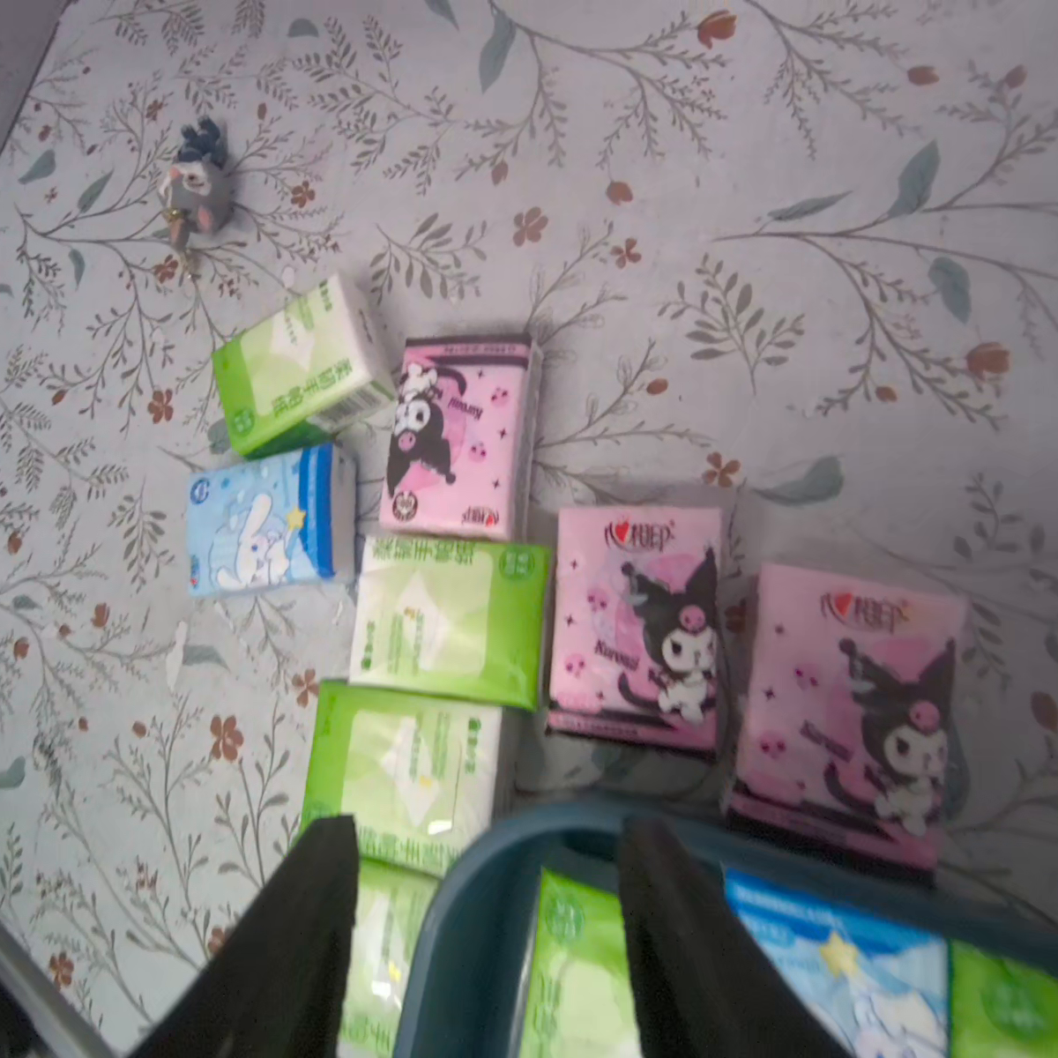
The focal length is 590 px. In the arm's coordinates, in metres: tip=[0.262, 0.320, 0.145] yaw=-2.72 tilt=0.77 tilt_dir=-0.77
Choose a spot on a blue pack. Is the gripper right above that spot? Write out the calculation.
Blue pack: pixel (272, 512)
Where the gripper would land: (610, 758)
Error right in the image ≈ -0.128 m
Error up in the image ≈ 0.087 m
Image right, in the arm's axes = (cos(yaw), sin(yaw)) = (cos(-2.72), sin(-2.72)) = (-0.912, -0.409)
Image up, in the arm's axes = (-sin(yaw), cos(yaw)) = (0.409, -0.912)
Move = error right × image right + error up × image up = -0.128 × (-0.912, -0.409) + 0.087 × (0.409, -0.912) = (0.152, -0.027) m
New position = tip + move = (0.262, 0.320) + (0.152, -0.027) = (0.414, 0.293) m
Length of the move = √(0.152² + (-0.027)²) = 0.154 m
Lined up (within 0.02 m)? 0.154 ≥ 0.02, so no
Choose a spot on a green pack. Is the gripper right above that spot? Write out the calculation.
Green pack: pixel (449, 629)
Where the gripper would land: (610, 758)
Error right in the image ≈ -0.049 m
Error up in the image ≈ 0.040 m
Image right, in the arm's axes = (cos(yaw), sin(yaw)) = (cos(-2.72), sin(-2.72)) = (-0.912, -0.409)
Image up, in the arm's axes = (-sin(yaw), cos(yaw)) = (0.409, -0.912)
Move = error right × image right + error up × image up = -0.049 × (-0.912, -0.409) + 0.040 × (0.409, -0.912) = (0.061, -0.016) m
New position = tip + move = (0.262, 0.320) + (0.061, -0.016) = (0.323, 0.304) m
Length of the move = √(0.061² + (-0.016)²) = 0.063 m
Lined up (within 0.02 m)? 0.063 ≥ 0.02, so no
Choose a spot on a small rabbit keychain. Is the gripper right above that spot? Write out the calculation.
Small rabbit keychain: pixel (196, 189)
Where the gripper would land: (610, 758)
Error right in the image ≈ -0.187 m
Error up in the image ≈ 0.246 m
Image right, in the arm's axes = (cos(yaw), sin(yaw)) = (cos(-2.72), sin(-2.72)) = (-0.912, -0.409)
Image up, in the arm's axes = (-sin(yaw), cos(yaw)) = (0.409, -0.912)
Move = error right × image right + error up × image up = -0.187 × (-0.912, -0.409) + 0.246 × (0.409, -0.912) = (0.271, -0.148) m
New position = tip + move = (0.262, 0.320) + (0.271, -0.148) = (0.533, 0.172) m
Length of the move = √(0.271² + (-0.148)²) = 0.309 m
Lined up (within 0.02 m)? 0.309 ≥ 0.02, so no
